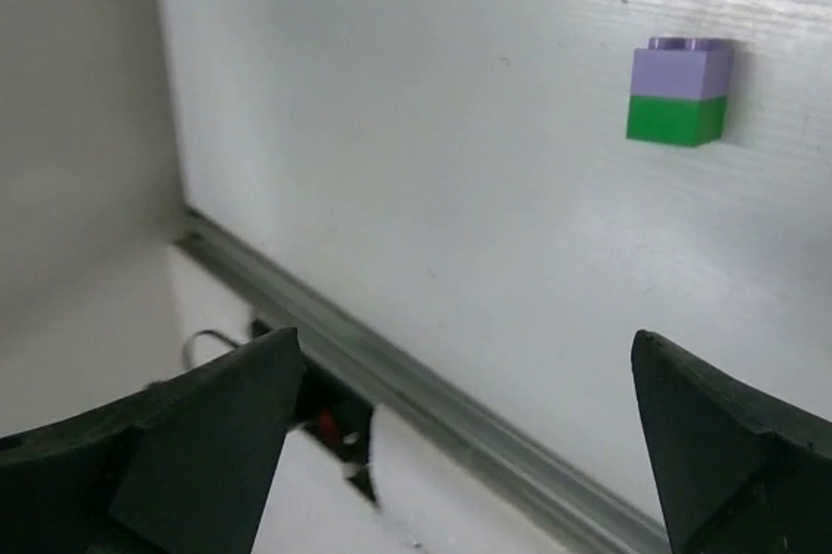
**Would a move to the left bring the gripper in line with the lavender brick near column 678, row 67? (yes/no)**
no

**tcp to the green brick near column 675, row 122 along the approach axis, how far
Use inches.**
4.8 inches

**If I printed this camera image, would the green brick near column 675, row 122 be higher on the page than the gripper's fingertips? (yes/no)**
yes

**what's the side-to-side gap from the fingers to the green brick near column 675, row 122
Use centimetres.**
8.4 centimetres right

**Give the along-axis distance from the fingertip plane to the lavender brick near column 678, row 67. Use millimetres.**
133 millimetres

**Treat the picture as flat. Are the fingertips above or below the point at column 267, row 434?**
above

